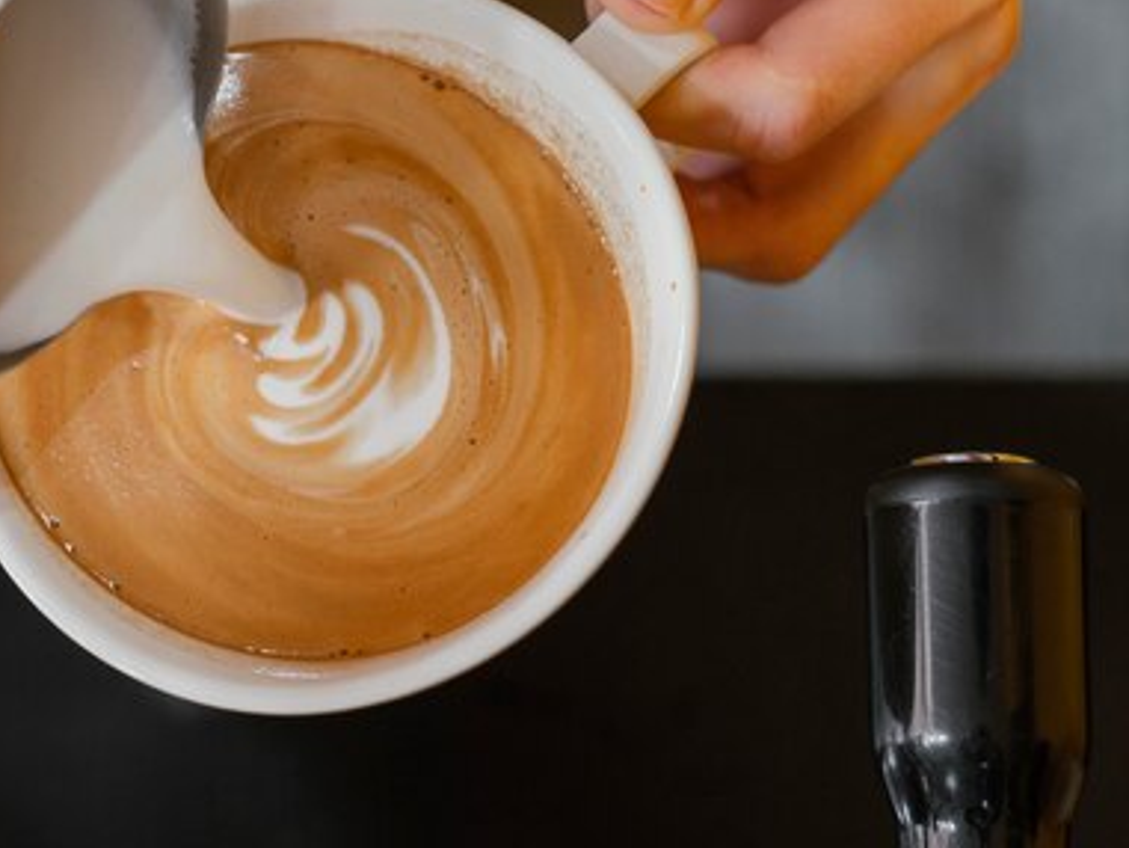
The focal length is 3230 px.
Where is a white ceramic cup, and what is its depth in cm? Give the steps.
Location: (644, 274)
Opposite edges: (176, 695), (626, 31)
Size in the image = √((626 - 176)² + (695 - 31)²) = 802 px
Physical size ≈ 11.3 cm
Distance = focal length × physical size / size in the image = 3230 × 11.3 / 802 = 45.5 cm
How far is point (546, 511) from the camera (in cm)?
46.1
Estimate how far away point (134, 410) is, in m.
0.471
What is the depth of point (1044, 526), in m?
0.420
